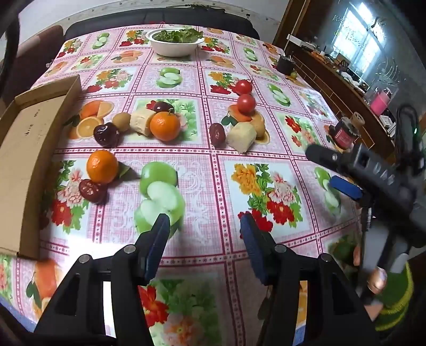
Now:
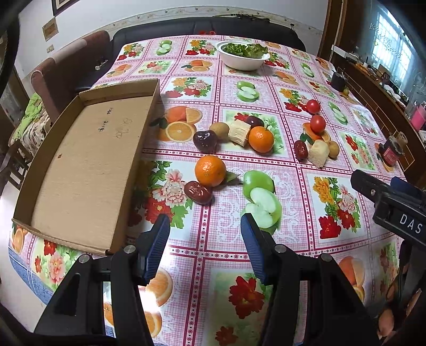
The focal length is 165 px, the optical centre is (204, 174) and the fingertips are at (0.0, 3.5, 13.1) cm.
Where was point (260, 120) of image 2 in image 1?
[169, 106]
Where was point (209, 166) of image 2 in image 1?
[96, 162]
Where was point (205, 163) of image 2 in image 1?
[93, 159]
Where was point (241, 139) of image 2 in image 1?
[141, 128]
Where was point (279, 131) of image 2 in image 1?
[196, 116]
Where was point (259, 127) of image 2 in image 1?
[161, 112]
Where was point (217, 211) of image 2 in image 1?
[111, 211]
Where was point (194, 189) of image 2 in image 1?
[84, 188]
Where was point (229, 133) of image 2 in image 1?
[131, 123]
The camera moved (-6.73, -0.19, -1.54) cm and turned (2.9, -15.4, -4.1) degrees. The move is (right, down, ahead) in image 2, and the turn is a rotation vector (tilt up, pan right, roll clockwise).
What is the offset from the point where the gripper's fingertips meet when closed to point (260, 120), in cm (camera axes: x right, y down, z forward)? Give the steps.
In image 1: (169, 106)
Lens distortion: too large to triangulate
Estimated depth ≈ 22.2 cm
Right of the camera ≈ 8.1 cm
Down from the camera ≈ -7.8 cm
From the fingertips = (right, down, depth) − fingertips = (8.1, -7.8, 22.2) − (0.0, 3.5, 13.1) = (8.1, -11.3, 9.1) cm
Between the fingers? no
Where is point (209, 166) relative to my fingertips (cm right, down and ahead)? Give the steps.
In image 1: (96, 162)
Lens distortion: too large to triangulate
Estimated depth ≈ 16.7 cm
Right of the camera = (x − centre x) × depth ÷ focal length = (209 − 204) × 16.7 ÷ 165 = 0.5 cm
Down from the camera = (y − centre y) × depth ÷ focal length = (166 − 174) × 16.7 ÷ 165 = -0.8 cm
From the fingertips = (right, down, depth) − fingertips = (0.5, -0.8, 16.7) − (0.0, 3.5, 13.1) = (0.5, -4.3, 3.6) cm
Between the fingers? no
